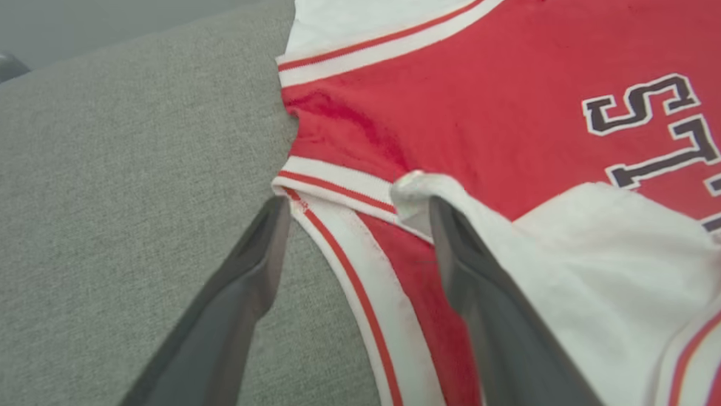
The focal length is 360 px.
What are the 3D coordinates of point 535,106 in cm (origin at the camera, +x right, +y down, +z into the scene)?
(8.9, -4.9, 18.3)

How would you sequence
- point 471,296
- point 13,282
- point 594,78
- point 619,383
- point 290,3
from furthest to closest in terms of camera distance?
point 290,3 > point 594,78 > point 13,282 > point 619,383 > point 471,296

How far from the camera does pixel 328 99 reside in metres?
0.183

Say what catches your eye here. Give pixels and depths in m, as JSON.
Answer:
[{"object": "striped collar", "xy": [346, 189], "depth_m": 0.165}]

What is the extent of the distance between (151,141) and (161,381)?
0.167 m

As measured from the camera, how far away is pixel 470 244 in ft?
0.289

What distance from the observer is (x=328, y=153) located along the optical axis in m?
0.172

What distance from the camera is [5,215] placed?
174 millimetres

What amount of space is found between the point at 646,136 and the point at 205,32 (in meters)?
0.268

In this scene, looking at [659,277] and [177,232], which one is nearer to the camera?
[659,277]

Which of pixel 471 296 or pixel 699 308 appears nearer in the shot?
pixel 471 296

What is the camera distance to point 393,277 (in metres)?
0.152

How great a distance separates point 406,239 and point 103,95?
0.204 meters

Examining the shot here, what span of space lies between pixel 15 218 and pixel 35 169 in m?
0.030

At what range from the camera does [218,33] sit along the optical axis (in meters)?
0.235

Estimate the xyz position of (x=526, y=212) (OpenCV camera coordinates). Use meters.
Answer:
(0.071, 0.004, 0.159)

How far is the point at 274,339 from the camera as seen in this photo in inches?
5.67

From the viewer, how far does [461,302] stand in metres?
0.086
